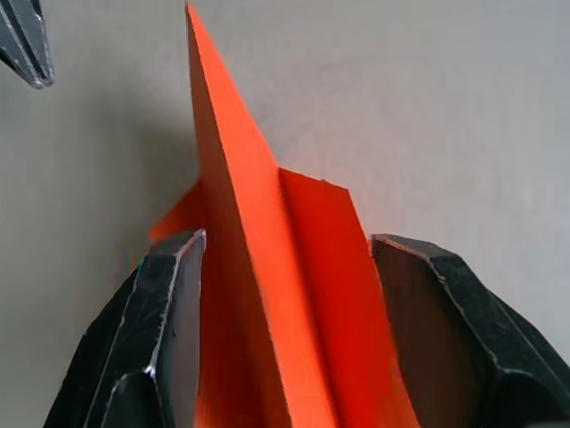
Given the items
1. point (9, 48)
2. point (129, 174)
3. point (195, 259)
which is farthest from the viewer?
point (129, 174)

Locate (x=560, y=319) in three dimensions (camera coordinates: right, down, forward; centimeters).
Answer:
(9.1, 3.5, 15.3)

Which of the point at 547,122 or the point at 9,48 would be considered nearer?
the point at 9,48

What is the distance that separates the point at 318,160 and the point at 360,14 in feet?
0.233

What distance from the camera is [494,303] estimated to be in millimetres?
71

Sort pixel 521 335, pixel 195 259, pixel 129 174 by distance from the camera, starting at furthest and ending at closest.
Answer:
1. pixel 129 174
2. pixel 195 259
3. pixel 521 335

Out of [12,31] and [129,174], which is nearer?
[12,31]

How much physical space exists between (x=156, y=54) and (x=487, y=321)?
0.563 ft

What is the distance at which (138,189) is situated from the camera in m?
0.170

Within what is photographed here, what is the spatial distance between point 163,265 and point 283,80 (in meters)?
0.128

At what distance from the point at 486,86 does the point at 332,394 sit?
0.429 feet

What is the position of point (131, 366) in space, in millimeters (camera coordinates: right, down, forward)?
(-21, 20, 60)

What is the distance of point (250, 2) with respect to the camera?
19.7 centimetres

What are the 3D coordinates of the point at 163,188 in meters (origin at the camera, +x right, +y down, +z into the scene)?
(-0.047, -0.010, 0.171)

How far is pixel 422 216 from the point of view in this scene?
0.537 feet

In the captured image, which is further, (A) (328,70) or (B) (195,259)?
(A) (328,70)

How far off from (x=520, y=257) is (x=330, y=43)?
0.111m

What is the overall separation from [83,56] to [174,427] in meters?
0.172

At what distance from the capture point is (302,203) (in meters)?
0.157

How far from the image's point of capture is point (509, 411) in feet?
0.207

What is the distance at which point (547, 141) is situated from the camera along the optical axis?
172 mm

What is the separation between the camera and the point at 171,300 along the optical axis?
0.070m

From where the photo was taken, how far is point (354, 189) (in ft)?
0.554
